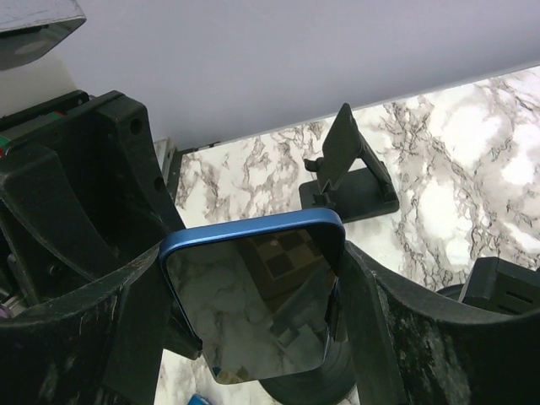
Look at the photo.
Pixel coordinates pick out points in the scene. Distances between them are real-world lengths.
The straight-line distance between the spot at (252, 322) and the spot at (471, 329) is 5 in.
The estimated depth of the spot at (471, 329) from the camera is 2 in.
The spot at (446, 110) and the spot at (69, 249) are 19 in apart.
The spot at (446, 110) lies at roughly 18 in from the camera.
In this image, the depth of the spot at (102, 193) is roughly 6 in.
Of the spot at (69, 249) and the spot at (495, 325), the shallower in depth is the spot at (495, 325).
